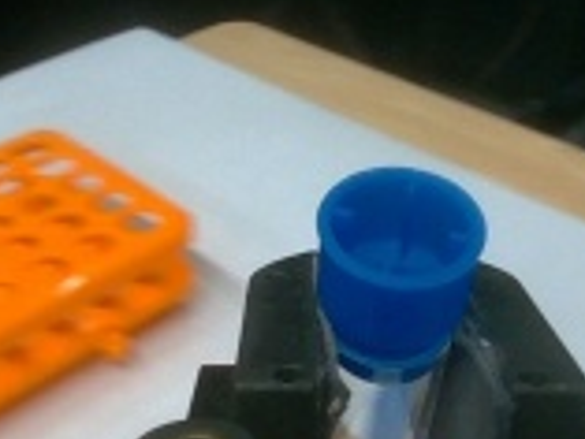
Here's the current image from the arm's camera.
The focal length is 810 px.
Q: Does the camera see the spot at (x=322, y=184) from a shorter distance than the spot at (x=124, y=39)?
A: Yes.
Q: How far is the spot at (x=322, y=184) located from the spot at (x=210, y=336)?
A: roughly 13.3 cm
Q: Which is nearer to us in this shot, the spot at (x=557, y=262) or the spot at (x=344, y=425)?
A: the spot at (x=344, y=425)
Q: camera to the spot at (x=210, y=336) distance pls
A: The depth is 35.5 cm.
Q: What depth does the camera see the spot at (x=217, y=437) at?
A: It's 6.9 cm away.
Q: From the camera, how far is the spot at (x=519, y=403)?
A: It's roughly 7.1 cm from the lens.
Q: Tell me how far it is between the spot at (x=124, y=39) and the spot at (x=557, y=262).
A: Looks like 38.2 cm.
